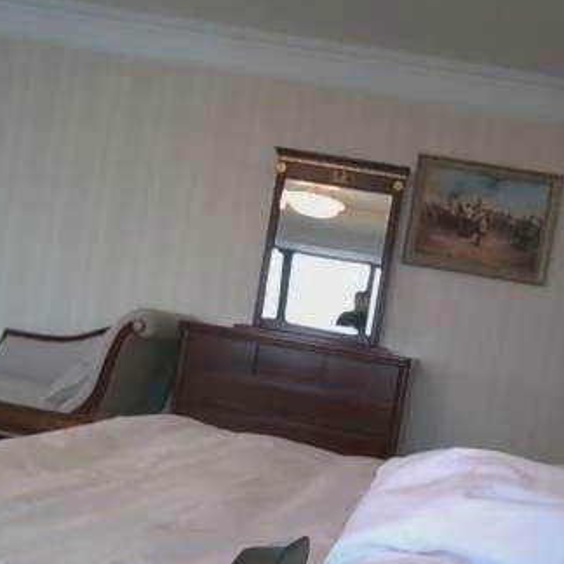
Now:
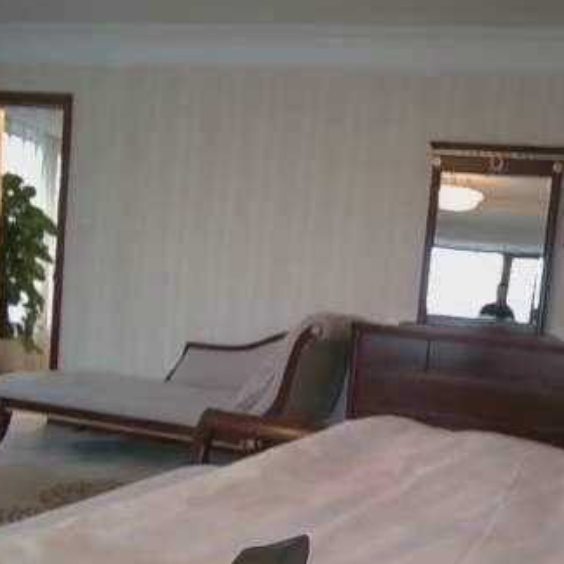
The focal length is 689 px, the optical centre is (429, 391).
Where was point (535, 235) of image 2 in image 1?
[374, 249]
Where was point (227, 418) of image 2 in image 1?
[2, 408]
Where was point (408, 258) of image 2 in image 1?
[247, 261]
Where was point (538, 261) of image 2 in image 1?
[375, 274]
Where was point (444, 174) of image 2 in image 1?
[288, 181]
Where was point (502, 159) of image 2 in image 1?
[345, 171]
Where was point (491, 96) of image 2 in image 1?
[339, 110]
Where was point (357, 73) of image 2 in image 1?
[206, 70]
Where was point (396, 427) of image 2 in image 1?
[167, 424]
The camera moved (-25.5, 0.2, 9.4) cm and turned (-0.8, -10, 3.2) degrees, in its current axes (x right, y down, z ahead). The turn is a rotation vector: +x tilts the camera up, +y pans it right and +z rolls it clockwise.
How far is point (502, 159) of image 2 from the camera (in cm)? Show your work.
In image 1: (345, 171)
Lens distortion: small
With the camera's turn undone = (345, 171) rotated by (0.8, 10, -3.2) degrees = (453, 164)
Parallax in x = 453 - 502 = -49 px
Pixels from centre = 453 - 429 = 24 px
Depth = (focal length * move right - pixels from centre * move ahead) / parallax = (689 * (-25.5) - 24 * 9.4) / (-49) = (-17569.5 - 225.6) / (-49) = -17795.1 / (-49) = 363.2 cm
